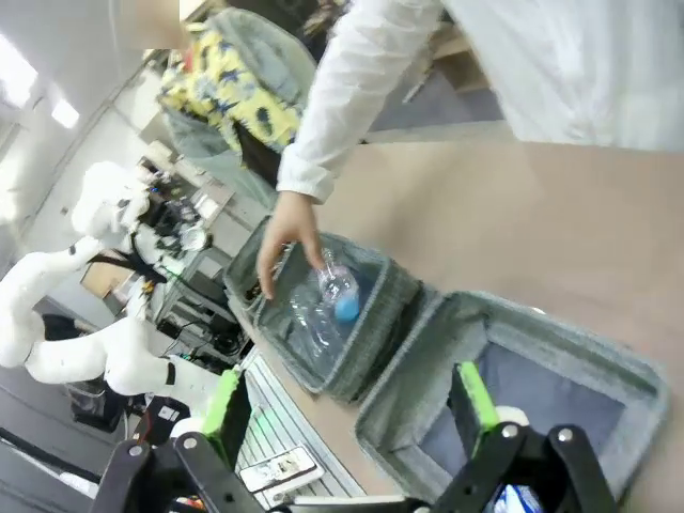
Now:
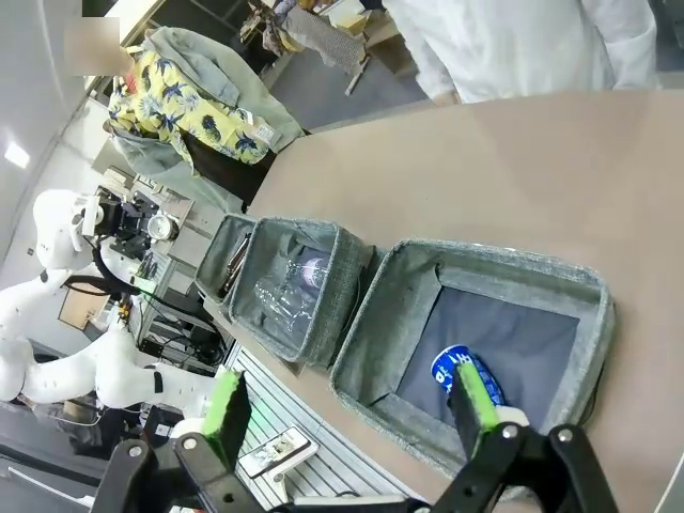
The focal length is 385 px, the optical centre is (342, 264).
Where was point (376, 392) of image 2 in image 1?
[398, 441]
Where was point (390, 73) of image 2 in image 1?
[451, 88]
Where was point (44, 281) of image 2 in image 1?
[71, 254]
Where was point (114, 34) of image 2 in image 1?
[174, 7]
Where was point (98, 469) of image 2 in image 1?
[97, 439]
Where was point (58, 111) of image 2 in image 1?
[112, 77]
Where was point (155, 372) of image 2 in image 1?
[169, 363]
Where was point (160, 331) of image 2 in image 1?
[181, 313]
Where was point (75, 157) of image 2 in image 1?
[123, 124]
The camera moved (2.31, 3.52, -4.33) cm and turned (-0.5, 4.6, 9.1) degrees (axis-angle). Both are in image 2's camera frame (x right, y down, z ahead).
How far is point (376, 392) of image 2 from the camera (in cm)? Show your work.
Match in image 1: (398, 441)
Lens distortion: too large to triangulate
Depth ≈ 49.3 cm
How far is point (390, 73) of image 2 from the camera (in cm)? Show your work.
Match in image 1: (451, 88)
Lens distortion: too large to triangulate
Depth ≈ 273.1 cm
